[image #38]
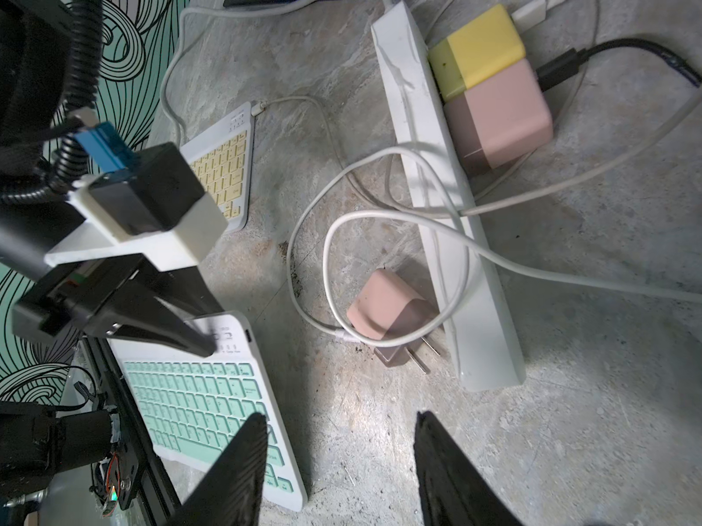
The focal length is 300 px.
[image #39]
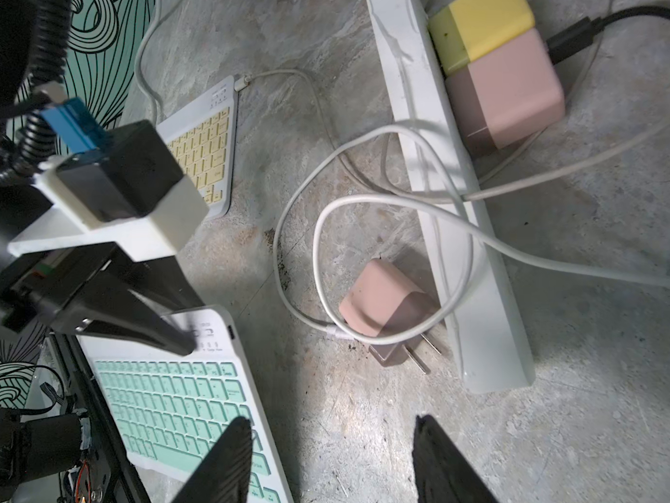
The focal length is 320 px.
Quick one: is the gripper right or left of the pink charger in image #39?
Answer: left
